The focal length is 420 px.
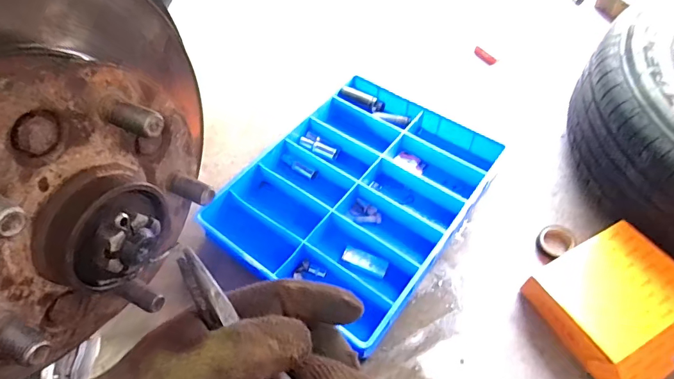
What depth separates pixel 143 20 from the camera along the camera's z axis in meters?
0.251

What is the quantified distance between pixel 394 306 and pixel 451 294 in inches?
4.59

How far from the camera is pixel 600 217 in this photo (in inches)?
26.69

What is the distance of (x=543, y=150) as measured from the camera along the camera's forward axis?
0.836 m

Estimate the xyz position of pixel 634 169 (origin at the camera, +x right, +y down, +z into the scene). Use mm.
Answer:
(431, -29, 613)

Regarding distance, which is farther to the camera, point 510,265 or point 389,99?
point 389,99

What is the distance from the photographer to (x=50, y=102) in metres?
0.185

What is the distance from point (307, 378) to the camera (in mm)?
209

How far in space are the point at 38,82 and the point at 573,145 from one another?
77.4 cm

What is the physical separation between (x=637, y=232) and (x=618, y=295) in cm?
10.8

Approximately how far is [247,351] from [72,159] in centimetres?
12.4

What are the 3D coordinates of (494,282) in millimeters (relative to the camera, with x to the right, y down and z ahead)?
(249, 146, 670)

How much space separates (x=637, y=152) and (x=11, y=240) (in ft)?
2.337

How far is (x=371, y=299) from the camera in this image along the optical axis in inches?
24.01

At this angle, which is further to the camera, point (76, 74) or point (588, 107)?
point (588, 107)

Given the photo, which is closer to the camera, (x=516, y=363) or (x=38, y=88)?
(x=38, y=88)

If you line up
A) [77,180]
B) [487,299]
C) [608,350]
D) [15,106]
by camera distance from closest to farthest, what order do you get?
1. [15,106]
2. [77,180]
3. [608,350]
4. [487,299]

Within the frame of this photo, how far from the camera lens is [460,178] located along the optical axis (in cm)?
74.7

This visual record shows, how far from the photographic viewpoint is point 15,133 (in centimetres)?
17.7

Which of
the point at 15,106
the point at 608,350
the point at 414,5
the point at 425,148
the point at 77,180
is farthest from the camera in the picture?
the point at 414,5

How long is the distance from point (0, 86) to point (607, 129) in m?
0.716

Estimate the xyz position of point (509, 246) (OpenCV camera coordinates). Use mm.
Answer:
(288, 95, 705)

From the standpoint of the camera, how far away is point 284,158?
0.778 meters
